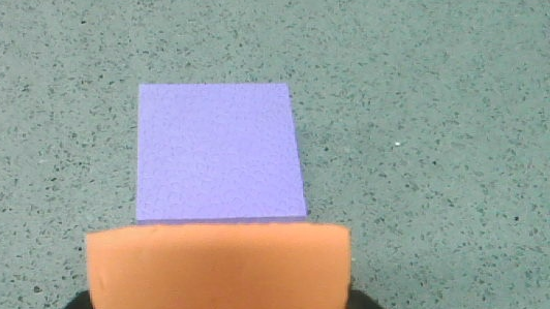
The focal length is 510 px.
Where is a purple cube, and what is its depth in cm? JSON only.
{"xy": [217, 145], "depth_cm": 19.1}
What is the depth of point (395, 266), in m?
0.236
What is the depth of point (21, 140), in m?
0.260
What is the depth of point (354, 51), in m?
0.298
